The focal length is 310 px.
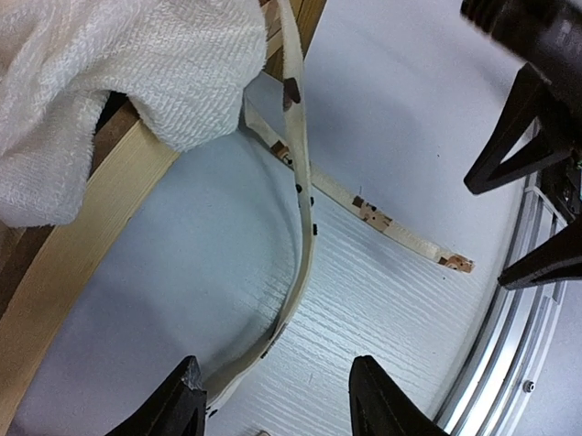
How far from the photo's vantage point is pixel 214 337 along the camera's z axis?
0.171 meters

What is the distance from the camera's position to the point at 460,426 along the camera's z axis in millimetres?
177

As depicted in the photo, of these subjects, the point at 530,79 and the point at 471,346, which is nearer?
the point at 530,79

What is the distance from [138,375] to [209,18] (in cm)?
18.4

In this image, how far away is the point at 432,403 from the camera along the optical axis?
0.615 feet

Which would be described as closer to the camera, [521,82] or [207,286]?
[521,82]

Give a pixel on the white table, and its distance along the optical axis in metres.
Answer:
(391, 319), 0.195 metres

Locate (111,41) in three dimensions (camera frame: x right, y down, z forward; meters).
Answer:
(-0.048, -0.048, 0.065)

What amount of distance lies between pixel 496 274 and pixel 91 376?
0.309 meters

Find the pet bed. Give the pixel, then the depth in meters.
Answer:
(71,264), 0.095 meters

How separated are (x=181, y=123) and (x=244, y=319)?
12.4 cm

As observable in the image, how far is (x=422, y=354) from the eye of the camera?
0.194 meters

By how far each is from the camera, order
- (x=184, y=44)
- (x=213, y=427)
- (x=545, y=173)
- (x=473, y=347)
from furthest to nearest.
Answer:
1. (x=545, y=173)
2. (x=473, y=347)
3. (x=213, y=427)
4. (x=184, y=44)

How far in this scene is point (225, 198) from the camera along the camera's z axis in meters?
0.191

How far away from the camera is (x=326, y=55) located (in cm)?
23.5

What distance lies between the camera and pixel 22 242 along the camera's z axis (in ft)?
0.233

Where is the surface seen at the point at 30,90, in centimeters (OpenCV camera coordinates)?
(-6.5, -3.2, 5.5)

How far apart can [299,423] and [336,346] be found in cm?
5.6

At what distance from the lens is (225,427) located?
158 mm
